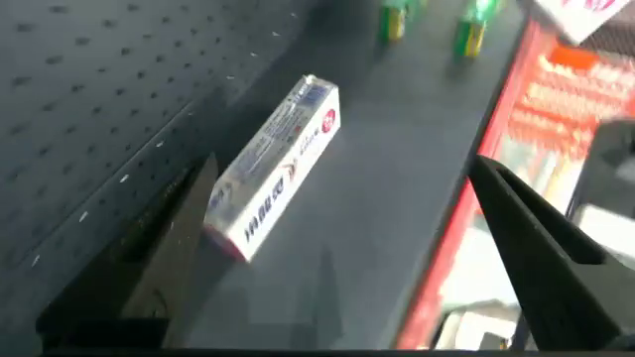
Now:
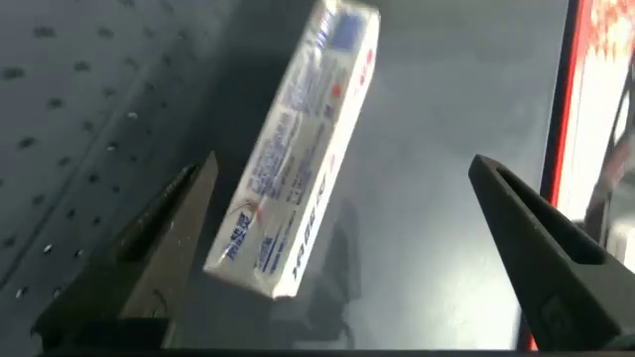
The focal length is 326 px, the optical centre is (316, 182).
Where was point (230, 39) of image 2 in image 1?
[250, 97]
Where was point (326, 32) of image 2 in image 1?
[301, 94]
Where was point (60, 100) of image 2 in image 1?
[137, 111]
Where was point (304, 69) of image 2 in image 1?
[282, 114]
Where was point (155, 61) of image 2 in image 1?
[197, 102]
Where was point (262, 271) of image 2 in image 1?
[223, 221]
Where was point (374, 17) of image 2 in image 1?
[335, 89]
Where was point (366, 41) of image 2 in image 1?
[327, 102]
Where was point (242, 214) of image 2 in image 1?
[221, 190]
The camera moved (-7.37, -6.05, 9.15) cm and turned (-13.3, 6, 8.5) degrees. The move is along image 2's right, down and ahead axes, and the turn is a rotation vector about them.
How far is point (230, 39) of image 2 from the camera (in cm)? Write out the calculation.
In image 1: (250, 97)
Lens distortion: small
Without the rotation = (250, 97) rotated by (13.3, -6, -8.5) degrees = (186, 21)
Shift in x = 186 − 230 = -44 px
Pixels from centre = 186 − 316 = -130 px
Depth = (focal length × move right − pixels from centre × move ahead) / shift = (326 × (-7.37) − (-130) × 9.15) / (-44) = (-2402.62 − (-1189.5)) / (-44) = -1213.12 / (-44) = 27.6 cm
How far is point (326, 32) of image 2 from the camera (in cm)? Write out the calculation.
In image 1: (301, 94)
Lens distortion: small
Without the rotation = (301, 94) rotated by (13.3, -6, -8.5) degrees = (243, 10)
Shift in x = 243 − 326 = -83 px
Pixels from centre = 243 − 316 = -73 px
Depth = (focal length × move right − pixels from centre × move ahead) / shift = (326 × (-7.37) − (-73) × 9.15) / (-83) = (-2402.62 − (-667.95)) / (-83) = -1734.67 / (-83) = 20.9 cm
